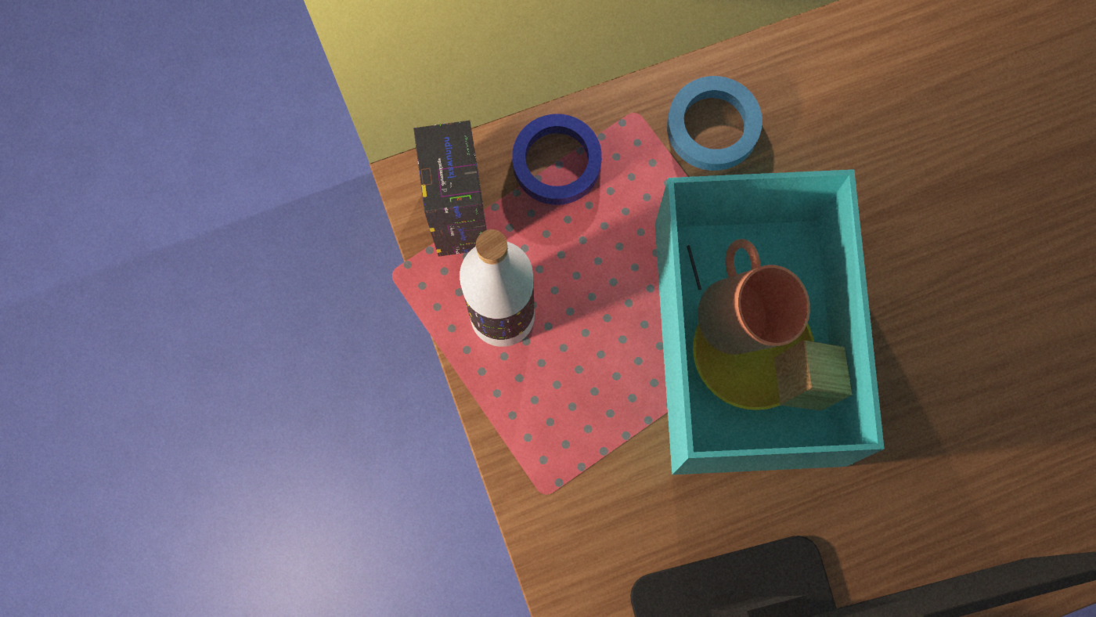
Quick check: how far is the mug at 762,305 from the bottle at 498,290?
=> The distance is about 0.34 m.
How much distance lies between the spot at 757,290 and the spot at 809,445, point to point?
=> Estimated: 0.19 m.
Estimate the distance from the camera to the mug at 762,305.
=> It's about 1.45 m away.
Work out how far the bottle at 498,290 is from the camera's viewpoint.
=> The bottle at 498,290 sits about 1.28 m away.
